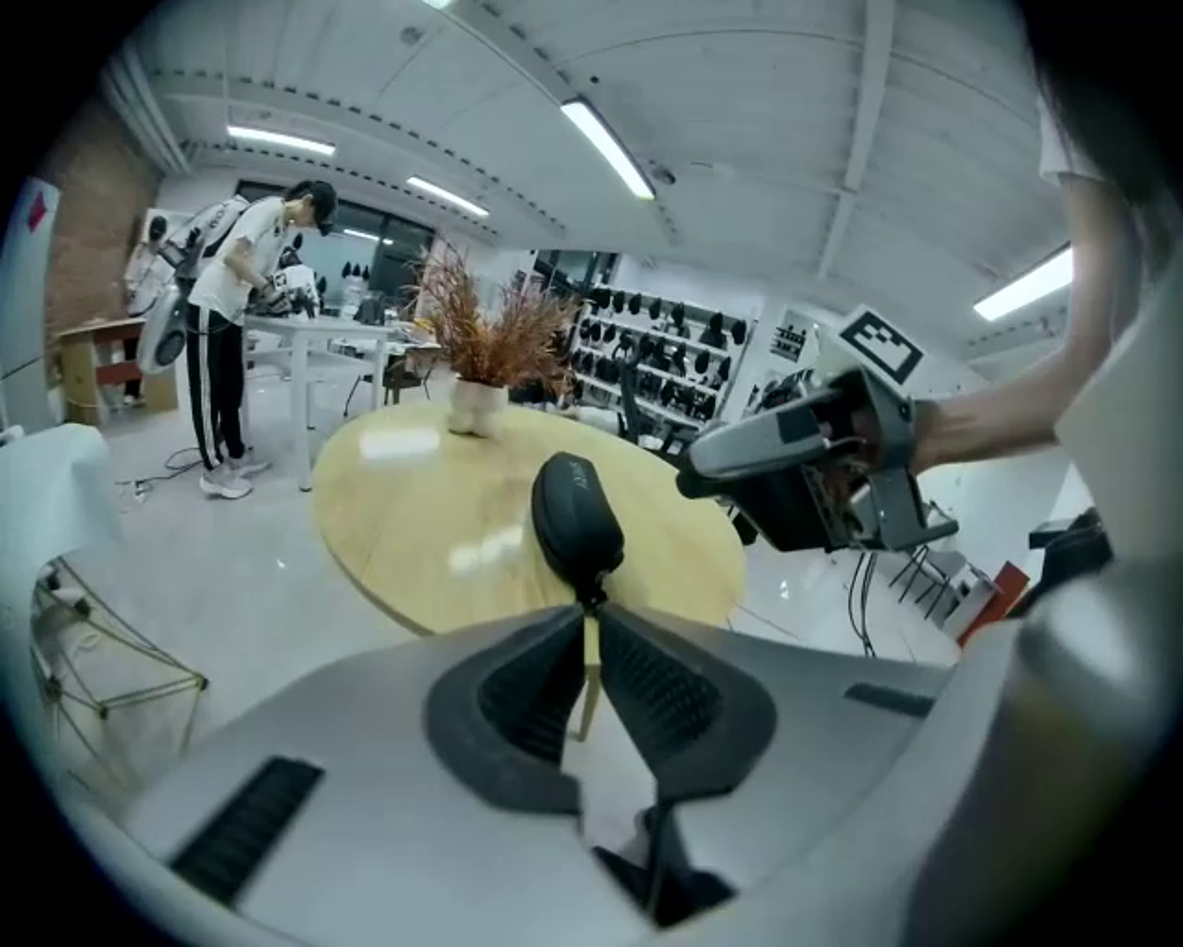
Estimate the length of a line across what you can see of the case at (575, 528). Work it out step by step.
True size: about 6.0 cm
Endpoints: (540, 544), (613, 512)
Apparent size = sqrt((613 - 540)^2 + (544 - 512)^2) = 80 px
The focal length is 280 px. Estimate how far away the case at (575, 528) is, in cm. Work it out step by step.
Distance = focal length * true size / apparent size = 280 * 6.0 / 80 = 21.0 cm
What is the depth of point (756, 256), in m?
2.556
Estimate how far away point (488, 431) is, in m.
0.414
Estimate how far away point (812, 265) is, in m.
2.176
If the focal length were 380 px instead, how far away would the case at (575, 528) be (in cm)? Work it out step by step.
Distance = focal length * true size / apparent size = 380 * 6.0 / 80 = 28.5 cm
